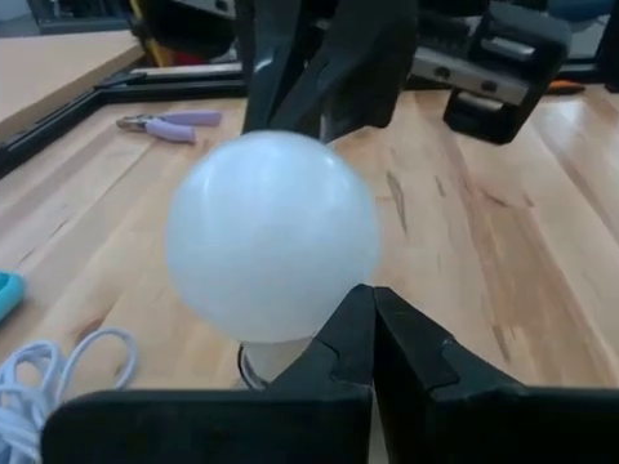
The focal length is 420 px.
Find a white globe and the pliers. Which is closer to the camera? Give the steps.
White globe: at (274, 223), depth ≈ 10.6 cm
Pliers: at (168, 126), depth ≈ 49.5 cm
Compare the depths: 10.6 < 49.5
Closer: white globe
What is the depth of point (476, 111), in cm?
19.2
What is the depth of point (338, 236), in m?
0.11
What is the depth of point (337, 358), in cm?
6.7
